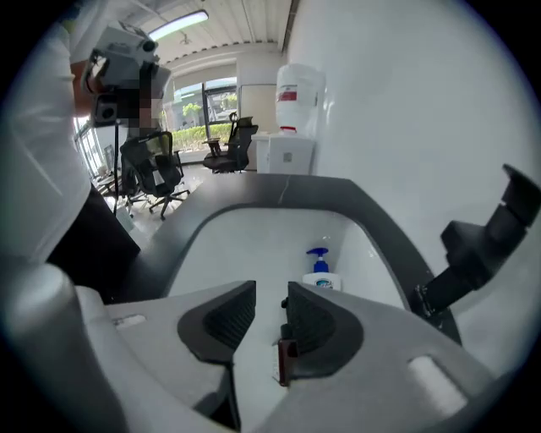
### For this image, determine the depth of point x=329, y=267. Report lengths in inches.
9.6 inches

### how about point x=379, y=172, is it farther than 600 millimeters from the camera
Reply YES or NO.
NO

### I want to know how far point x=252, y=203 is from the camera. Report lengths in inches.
9.9 inches

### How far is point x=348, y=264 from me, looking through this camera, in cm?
21.3 centimeters

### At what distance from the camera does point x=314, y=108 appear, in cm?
60.9 centimeters

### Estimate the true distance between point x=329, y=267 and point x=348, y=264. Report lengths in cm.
4.3 centimeters

